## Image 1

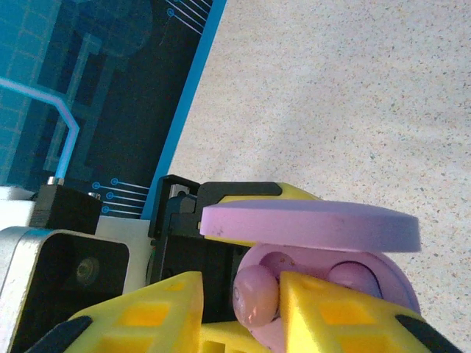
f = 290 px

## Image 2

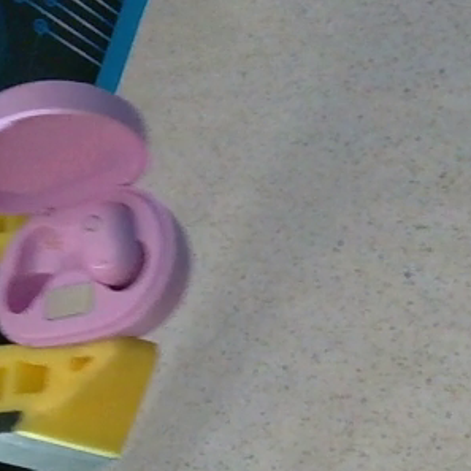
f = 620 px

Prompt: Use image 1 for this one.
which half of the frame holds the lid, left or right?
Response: Right

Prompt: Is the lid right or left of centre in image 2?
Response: Left

